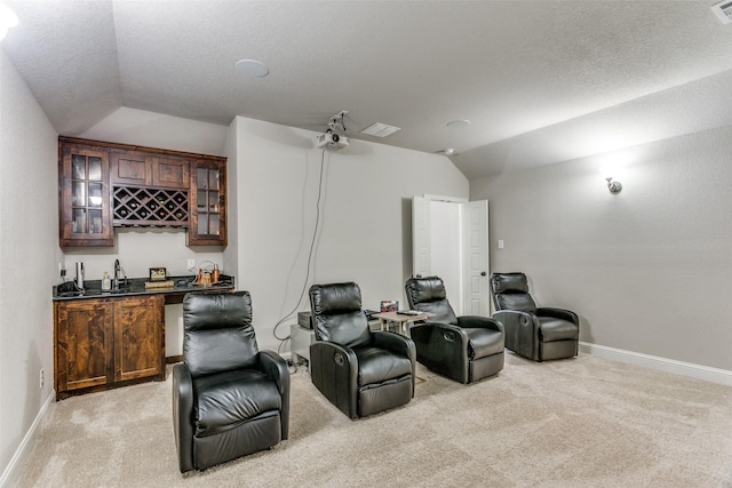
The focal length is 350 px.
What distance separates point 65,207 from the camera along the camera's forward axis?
3.54m

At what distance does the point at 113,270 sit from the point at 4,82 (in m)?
2.34

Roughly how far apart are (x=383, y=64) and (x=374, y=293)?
3080 millimetres

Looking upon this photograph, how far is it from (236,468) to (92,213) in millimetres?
3158

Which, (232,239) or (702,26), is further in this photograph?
(232,239)

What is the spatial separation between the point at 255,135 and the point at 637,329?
506 cm

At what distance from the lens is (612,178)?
4328 mm

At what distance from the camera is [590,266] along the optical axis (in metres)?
4.54

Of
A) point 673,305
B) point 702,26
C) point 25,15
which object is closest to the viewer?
point 25,15

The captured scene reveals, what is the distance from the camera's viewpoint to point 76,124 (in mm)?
3404

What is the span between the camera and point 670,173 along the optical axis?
387 cm

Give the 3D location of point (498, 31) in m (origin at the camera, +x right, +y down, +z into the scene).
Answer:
(0.93, -1.49, 2.45)

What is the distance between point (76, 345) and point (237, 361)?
1.74 m

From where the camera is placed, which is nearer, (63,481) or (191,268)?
(63,481)

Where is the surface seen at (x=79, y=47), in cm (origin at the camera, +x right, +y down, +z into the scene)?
(-193, -133, 235)

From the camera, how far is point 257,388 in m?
2.36

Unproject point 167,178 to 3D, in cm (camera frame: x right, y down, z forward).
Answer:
(-231, -76, 407)

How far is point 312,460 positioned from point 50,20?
3.08 meters

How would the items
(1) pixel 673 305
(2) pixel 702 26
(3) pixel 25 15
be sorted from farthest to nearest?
(1) pixel 673 305
(2) pixel 702 26
(3) pixel 25 15

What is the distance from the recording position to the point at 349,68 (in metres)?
2.95

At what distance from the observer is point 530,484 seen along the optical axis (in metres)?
2.04

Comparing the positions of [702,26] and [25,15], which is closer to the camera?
[25,15]

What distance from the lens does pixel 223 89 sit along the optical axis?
3318 millimetres
